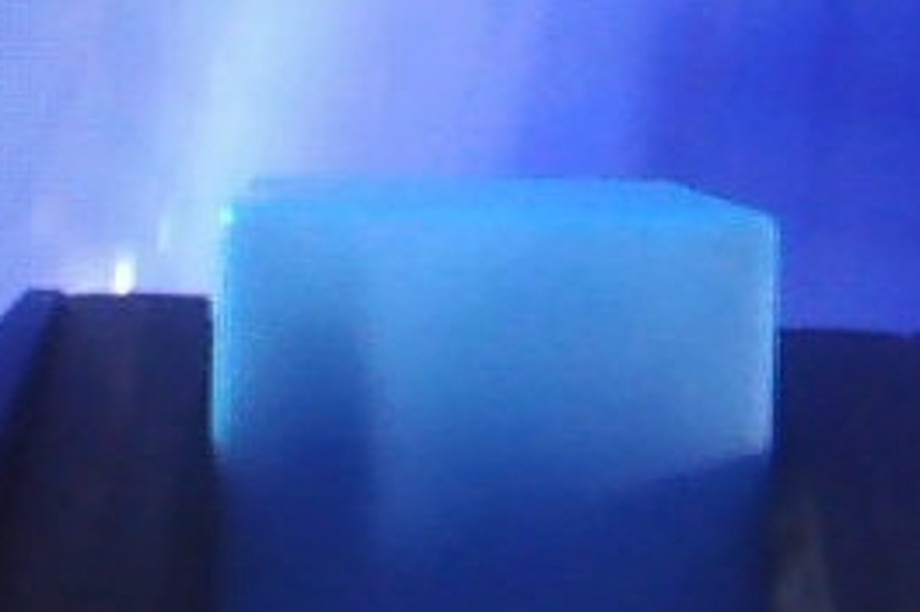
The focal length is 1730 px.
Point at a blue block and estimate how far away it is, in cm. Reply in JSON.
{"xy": [498, 389], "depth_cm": 10.1}
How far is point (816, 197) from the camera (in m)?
0.35
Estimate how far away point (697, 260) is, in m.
0.10
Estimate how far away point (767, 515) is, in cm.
10.3
